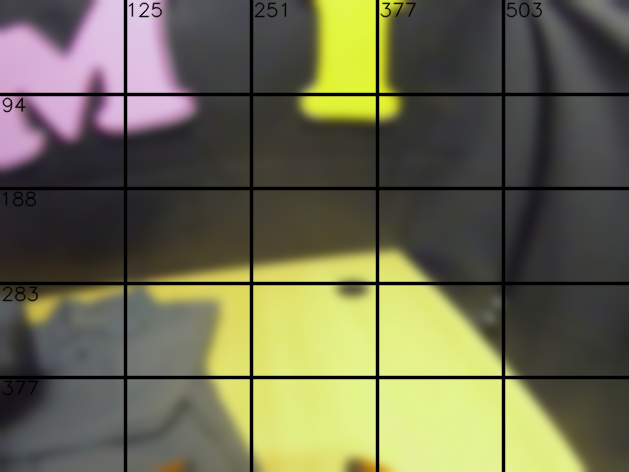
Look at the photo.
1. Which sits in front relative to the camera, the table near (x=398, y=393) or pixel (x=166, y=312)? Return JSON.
{"value": "table near (x=398, y=393)"}
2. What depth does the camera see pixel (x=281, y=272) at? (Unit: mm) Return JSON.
{"value_mm": 634}
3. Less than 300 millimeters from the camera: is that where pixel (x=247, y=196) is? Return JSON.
{"value": false}
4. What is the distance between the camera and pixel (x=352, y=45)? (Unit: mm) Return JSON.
{"value_mm": 479}
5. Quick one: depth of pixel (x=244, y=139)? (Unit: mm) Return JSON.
{"value_mm": 531}
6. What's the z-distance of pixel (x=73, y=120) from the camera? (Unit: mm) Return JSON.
{"value_mm": 431}
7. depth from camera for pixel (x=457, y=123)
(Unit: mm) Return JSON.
{"value_mm": 583}
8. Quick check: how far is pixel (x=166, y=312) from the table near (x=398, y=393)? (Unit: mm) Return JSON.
{"value_mm": 360}
